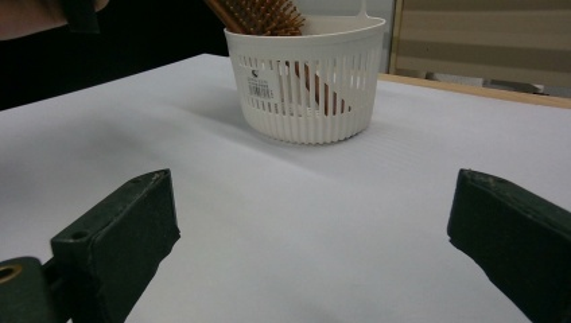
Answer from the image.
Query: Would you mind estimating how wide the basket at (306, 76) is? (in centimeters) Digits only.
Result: 13.4
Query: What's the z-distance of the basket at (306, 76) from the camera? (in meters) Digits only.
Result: 0.245
